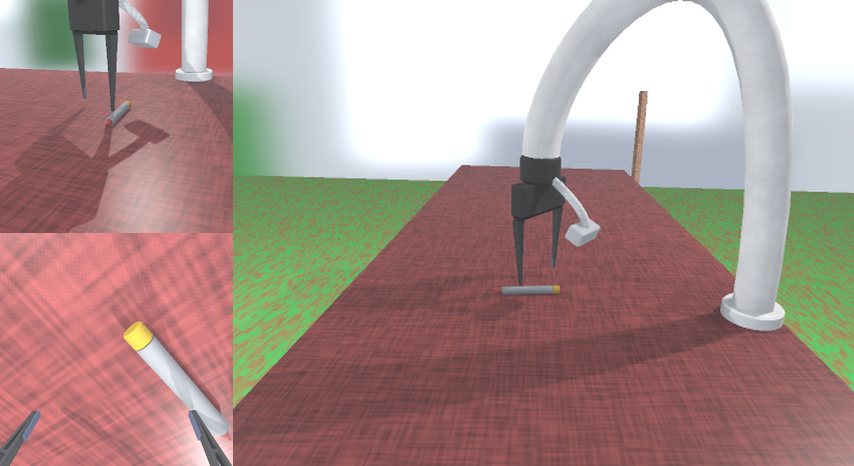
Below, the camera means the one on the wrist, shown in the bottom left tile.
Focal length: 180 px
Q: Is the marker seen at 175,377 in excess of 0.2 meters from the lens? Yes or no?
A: no
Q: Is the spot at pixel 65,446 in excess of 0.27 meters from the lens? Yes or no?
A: no
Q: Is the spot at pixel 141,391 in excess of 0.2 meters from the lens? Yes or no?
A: no
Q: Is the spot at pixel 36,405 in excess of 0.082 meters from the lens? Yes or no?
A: yes
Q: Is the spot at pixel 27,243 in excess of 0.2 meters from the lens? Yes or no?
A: no
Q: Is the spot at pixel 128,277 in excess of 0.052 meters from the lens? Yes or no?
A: yes
